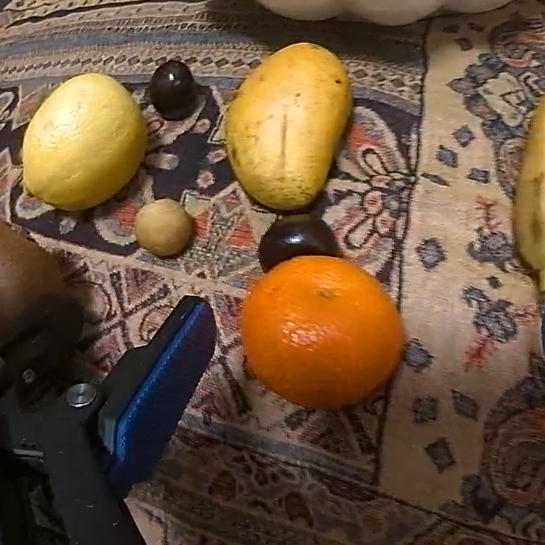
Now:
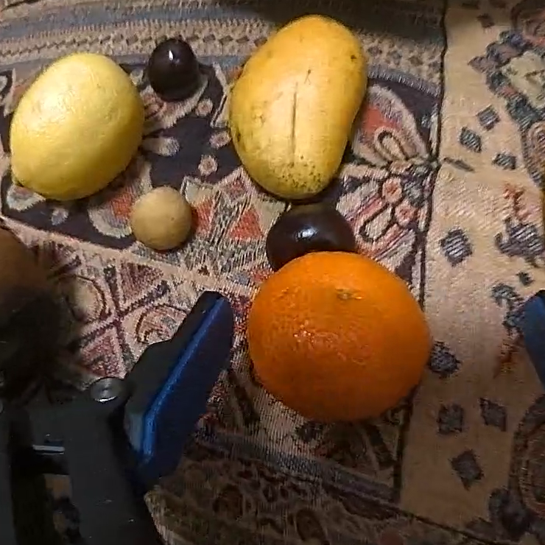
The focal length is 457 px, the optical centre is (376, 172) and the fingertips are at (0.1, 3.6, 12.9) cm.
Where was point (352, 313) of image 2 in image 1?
[333, 312]
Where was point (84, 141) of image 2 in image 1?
[92, 156]
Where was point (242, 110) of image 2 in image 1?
[237, 129]
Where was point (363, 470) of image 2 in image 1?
[346, 456]
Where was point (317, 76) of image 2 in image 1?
[305, 98]
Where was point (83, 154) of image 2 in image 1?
[91, 168]
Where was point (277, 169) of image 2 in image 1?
[268, 182]
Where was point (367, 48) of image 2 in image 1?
[353, 72]
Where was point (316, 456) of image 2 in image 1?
[303, 443]
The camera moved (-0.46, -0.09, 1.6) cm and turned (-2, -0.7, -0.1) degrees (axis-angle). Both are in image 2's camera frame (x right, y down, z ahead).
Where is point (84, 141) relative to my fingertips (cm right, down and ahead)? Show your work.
In image 1: (92, 156)
Lens distortion: too large to triangulate
Depth ≈ 14.1 cm
Right of the camera ≈ -10.6 cm
Down from the camera ≈ -1.1 cm
From the fingertips = (right, down, depth) − fingertips = (-10.6, -1.1, 14.1) − (0.1, 3.6, 12.9) = (-10.7, -4.7, 1.2) cm
Would the fingertips close on that exact spot? no
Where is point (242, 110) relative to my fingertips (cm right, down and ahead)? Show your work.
In image 1: (237, 129)
Lens distortion: small
Corrected for the turn = (237, 129) rotated by (2, 0.7, 0.1) degrees = (243, 113)
Disparity in y = 113 − 110 = 3 px, too small to triangulate
Depth ≈ 15.7 cm
Right of the camera ≈ -4.8 cm
Down from the camera ≈ -2.2 cm
From the fingertips = (right, down, depth) − fingertips = (-4.8, -2.2, 15.7) − (0.1, 3.6, 12.9) = (-4.9, -5.8, 2.8) cm
Would the fingertips close on that exact spot? no
